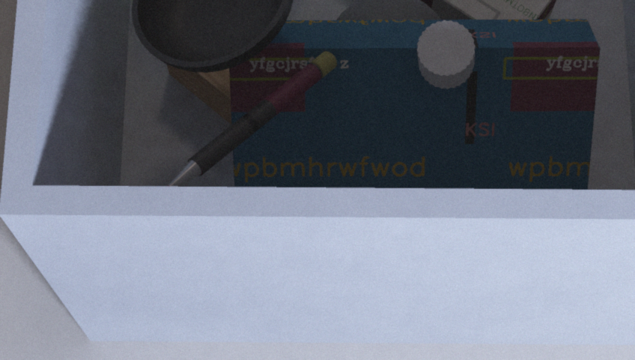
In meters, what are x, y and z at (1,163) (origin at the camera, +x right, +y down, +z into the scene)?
(-0.171, -0.009, 0.736)

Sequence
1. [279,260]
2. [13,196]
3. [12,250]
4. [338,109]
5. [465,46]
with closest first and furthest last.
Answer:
[13,196]
[279,260]
[465,46]
[338,109]
[12,250]

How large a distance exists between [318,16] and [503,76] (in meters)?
0.152

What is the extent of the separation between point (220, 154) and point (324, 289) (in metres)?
0.075

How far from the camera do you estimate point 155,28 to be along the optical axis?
25.34 inches

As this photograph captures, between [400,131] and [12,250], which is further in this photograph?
[12,250]

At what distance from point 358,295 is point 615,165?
7.83 inches

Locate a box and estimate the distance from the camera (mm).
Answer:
(417, 121), 657 mm

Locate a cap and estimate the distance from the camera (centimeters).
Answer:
[445,54], 61.6 centimeters

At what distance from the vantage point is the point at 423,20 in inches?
26.48

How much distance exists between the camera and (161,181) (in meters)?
0.730

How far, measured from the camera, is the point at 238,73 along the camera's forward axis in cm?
64.8

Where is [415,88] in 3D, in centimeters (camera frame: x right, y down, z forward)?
(4.7, -4.4, 65.0)

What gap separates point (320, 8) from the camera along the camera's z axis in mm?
764

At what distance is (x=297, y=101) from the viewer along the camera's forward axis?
654mm

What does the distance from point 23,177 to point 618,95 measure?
0.372m

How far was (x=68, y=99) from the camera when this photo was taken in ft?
1.880

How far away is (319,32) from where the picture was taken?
0.660m

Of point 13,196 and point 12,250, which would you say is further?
point 12,250
